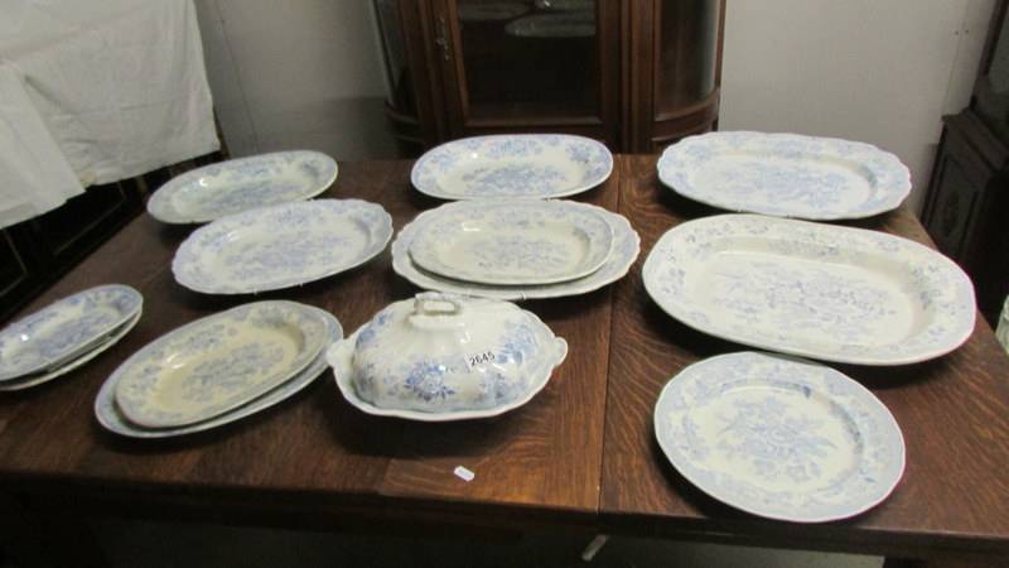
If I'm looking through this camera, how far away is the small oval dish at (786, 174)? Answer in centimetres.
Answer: Somewhere near 158.2 centimetres.
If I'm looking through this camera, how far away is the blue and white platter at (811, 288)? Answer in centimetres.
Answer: Somewhere near 130.9 centimetres.
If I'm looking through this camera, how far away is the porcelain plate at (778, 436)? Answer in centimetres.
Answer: Somewhere near 107.4 centimetres.
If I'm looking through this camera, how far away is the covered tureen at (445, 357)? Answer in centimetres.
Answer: Somewhere near 110.2 centimetres.
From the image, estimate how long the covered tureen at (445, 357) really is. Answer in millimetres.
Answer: around 276 millimetres
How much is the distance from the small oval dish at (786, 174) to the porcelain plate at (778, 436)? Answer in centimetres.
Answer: Straight line: 63.9 centimetres.
